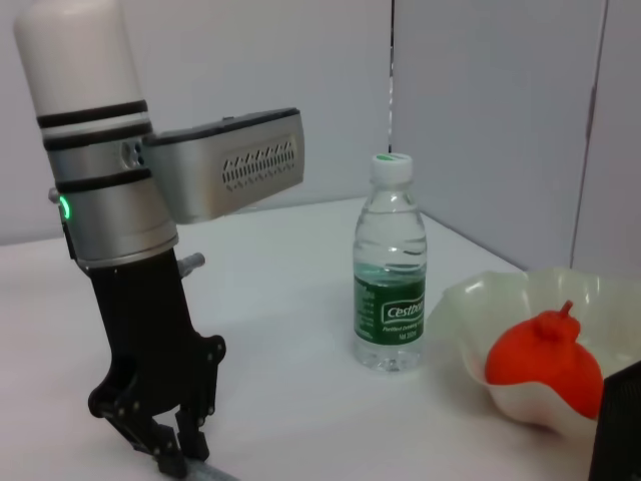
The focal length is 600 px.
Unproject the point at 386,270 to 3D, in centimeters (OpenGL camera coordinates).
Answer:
(4.6, -2.2, -47.2)

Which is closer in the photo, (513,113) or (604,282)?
(604,282)

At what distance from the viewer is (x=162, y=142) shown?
0.304 metres

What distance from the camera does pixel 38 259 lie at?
0.744m

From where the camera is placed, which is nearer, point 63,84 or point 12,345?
point 63,84

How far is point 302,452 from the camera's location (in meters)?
0.416

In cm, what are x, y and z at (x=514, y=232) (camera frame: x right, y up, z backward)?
(21.5, 1.0, -70.1)

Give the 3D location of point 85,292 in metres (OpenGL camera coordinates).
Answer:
(-0.259, -0.054, -0.656)

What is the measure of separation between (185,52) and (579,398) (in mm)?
639

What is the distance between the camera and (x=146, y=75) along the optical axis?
80.5 cm

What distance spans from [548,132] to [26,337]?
54.7cm

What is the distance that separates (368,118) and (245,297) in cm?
40.2

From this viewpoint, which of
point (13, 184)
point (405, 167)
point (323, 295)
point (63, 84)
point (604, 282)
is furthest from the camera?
point (13, 184)

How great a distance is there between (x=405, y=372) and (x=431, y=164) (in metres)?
0.416

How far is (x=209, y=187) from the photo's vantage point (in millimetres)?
311

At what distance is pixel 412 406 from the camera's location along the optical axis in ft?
1.518

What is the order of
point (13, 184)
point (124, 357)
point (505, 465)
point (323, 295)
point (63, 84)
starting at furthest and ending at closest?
point (13, 184) → point (323, 295) → point (505, 465) → point (124, 357) → point (63, 84)

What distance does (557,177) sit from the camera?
624 millimetres

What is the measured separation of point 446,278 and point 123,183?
438 mm

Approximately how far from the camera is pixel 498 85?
0.688m

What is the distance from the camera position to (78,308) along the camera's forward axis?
0.623 metres

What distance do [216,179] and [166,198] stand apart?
30mm

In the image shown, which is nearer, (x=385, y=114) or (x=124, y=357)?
(x=124, y=357)
